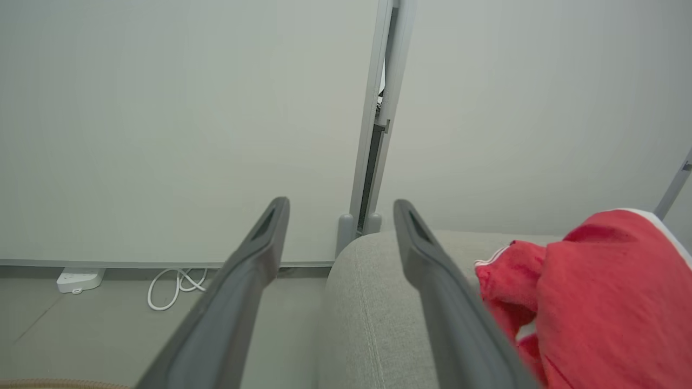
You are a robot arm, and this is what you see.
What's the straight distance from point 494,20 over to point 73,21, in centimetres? 84.1 cm
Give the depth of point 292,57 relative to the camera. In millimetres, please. 537 mm
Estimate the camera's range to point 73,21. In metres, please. 0.450 m
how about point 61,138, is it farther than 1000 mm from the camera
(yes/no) no
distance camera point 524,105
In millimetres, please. 659 mm
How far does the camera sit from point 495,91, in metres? 0.634 m
